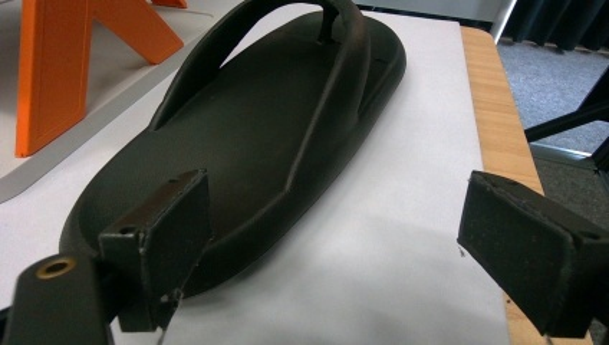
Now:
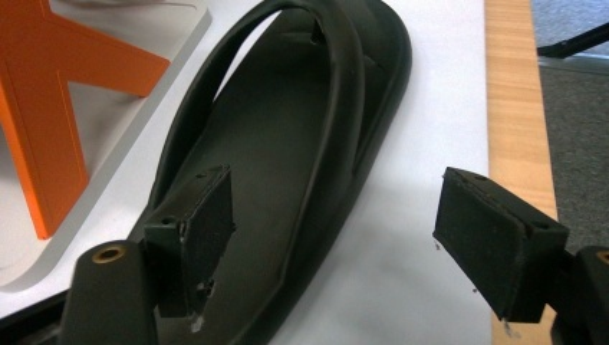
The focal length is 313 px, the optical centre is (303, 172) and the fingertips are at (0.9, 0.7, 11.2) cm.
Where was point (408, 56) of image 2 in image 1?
[403, 57]
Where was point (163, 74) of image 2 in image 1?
[176, 51]
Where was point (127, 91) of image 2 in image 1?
[141, 51]
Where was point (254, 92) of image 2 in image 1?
[262, 65]
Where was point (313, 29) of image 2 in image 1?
[320, 34]
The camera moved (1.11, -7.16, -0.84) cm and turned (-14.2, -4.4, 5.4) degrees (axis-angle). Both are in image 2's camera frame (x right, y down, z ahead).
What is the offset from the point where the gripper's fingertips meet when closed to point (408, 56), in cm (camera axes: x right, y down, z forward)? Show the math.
Same point in image 1: (403, 57)
Lens distortion: small
Without the rotation = (403, 57) rotated by (14.2, 4.4, -5.4) degrees = (430, -60)
Parallax in y = -60 − 56 = -116 px
Pixels from centre = -60 − 172 = -232 px
Depth = (focal length × move down − pixels from centre × move ahead) ÷ parallax = (313 × (-7.16) − (-232) × (-0.84)) ÷ (-116) = (-2241.08 − 194.88) ÷ (-116) = -2435.96 ÷ (-116) = 21.0 cm
Right of the camera = (x − centre x) × depth ÷ focal length = (408 − 303) × 21.0 ÷ 313 = 7.0 cm
Down from the camera = (y − centre y) × depth ÷ focal length = (56 − 172) × 21.0 ÷ 313 = -7.8 cm
From the fingertips = (right, down, depth) − fingertips = (7.0, -7.8, 21.0) − (0.9, 0.7, 11.2) = (6.1, -8.5, 9.8) cm
Between the fingers? no
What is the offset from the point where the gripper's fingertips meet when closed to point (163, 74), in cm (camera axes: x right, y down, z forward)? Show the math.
Same point in image 1: (176, 51)
Lens distortion: small
Without the rotation = (176, 51) rotated by (14.2, 4.4, -5.4) degrees = (173, -30)
Parallax in y = -30 − 74 = -104 px
Pixels from centre = -30 − 172 = -202 px
Depth = (focal length × move down − pixels from centre × move ahead) ÷ parallax = (313 × (-7.16) − (-202) × (-0.84)) ÷ (-104) = (-2241.08 − 169.68) ÷ (-104) = -2410.76 ÷ (-104) = 23.2 cm
Right of the camera = (x − centre x) × depth ÷ focal length = (163 − 303) × 23.2 ÷ 313 = -10.4 cm
Down from the camera = (y − centre y) × depth ÷ focal length = (74 − 172) × 23.2 ÷ 313 = -7.3 cm
From the fingertips = (right, down, depth) − fingertips = (-10.4, -7.3, 23.2) − (0.9, 0.7, 11.2) = (-11.3, -8.0, 12.0) cm
Between the fingers? no
